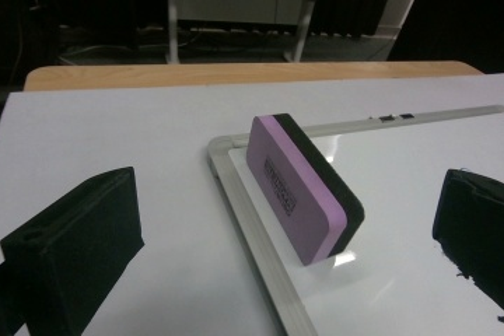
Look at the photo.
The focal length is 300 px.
Tell me how long the clamped eraser at (x=315, y=206) is, end to end. No need to be exact.
Answer:
The actual length of the clamped eraser at (x=315, y=206) is close to 0.11 m.
